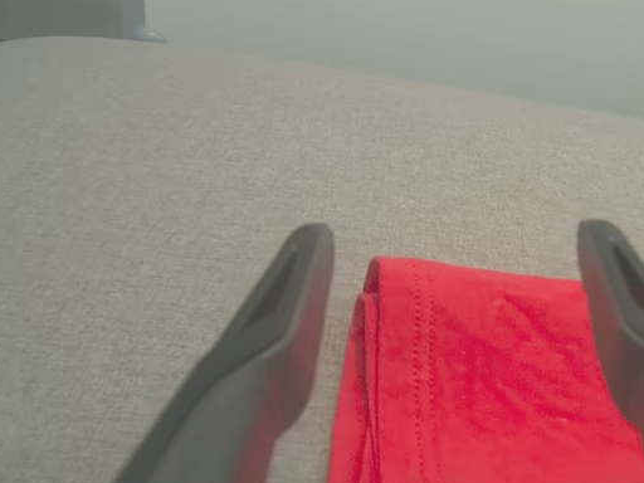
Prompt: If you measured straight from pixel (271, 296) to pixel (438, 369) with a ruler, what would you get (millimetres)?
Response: 131

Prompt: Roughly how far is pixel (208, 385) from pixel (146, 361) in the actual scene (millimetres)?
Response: 160

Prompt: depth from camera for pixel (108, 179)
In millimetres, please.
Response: 311

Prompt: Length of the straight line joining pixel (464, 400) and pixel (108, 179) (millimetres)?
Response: 196

